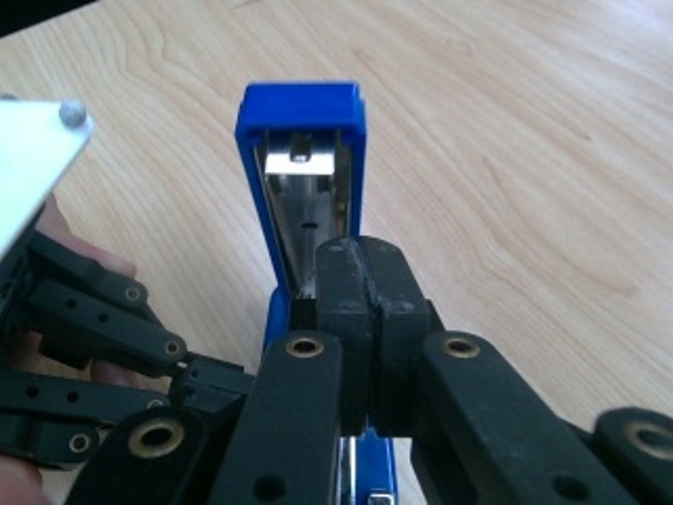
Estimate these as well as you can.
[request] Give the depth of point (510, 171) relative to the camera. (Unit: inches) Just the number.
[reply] 9.7
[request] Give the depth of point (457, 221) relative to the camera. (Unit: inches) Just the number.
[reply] 9.1
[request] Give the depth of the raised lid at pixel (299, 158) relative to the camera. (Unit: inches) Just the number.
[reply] 3.7
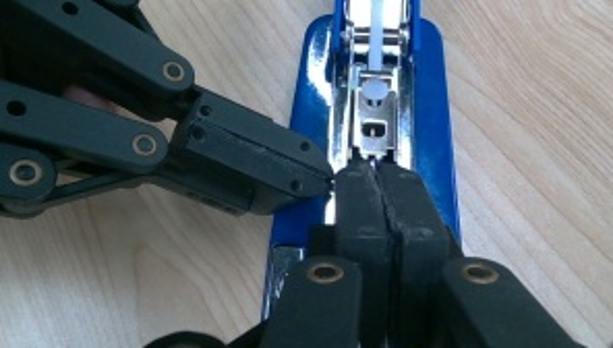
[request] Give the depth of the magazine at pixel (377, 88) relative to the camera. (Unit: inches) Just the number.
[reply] 4.3
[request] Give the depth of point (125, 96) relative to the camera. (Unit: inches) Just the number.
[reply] 4.4
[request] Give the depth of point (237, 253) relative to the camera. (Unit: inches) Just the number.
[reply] 5.6
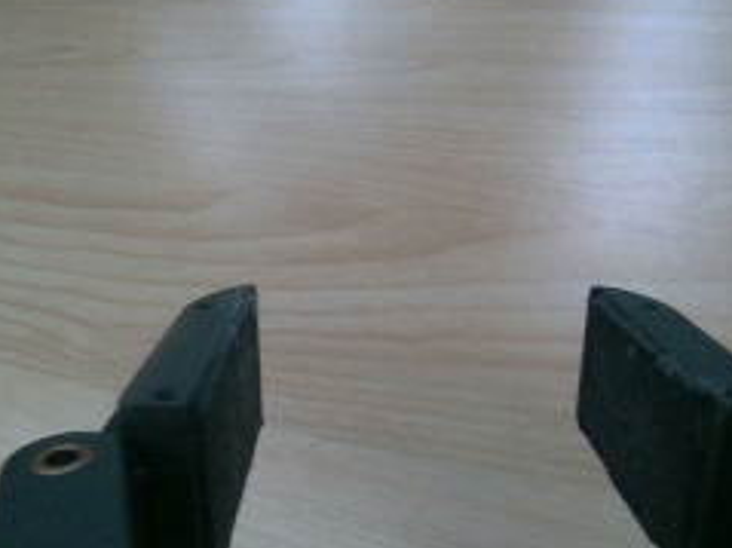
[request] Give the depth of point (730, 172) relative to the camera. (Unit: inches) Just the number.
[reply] 8.2
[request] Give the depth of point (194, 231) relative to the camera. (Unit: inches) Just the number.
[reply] 8.4
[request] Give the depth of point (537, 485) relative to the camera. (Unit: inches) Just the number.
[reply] 5.4
